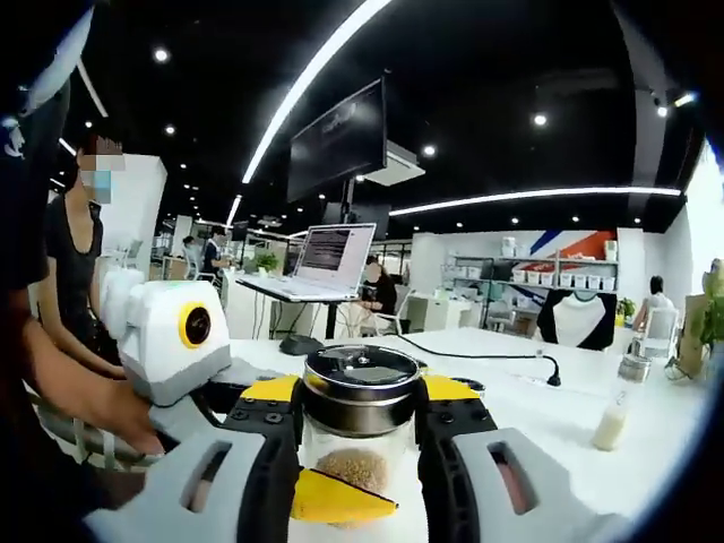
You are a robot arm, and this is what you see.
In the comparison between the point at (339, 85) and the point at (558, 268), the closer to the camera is the point at (339, 85).
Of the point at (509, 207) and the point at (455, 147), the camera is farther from the point at (509, 207).
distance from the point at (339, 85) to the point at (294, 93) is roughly 0.7 m
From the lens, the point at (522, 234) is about 4.6 m away.
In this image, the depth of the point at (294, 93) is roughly 1.7 m.
